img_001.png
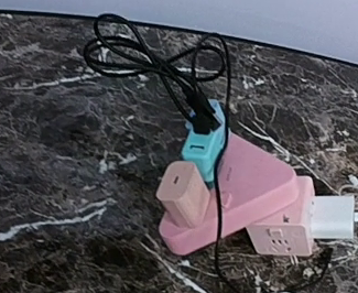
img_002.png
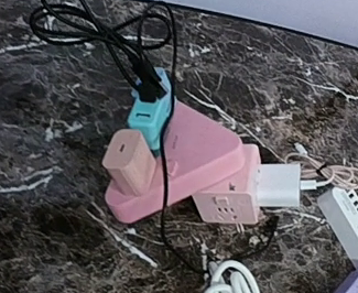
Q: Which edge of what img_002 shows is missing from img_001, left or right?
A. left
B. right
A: B
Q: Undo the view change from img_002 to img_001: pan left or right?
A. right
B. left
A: A
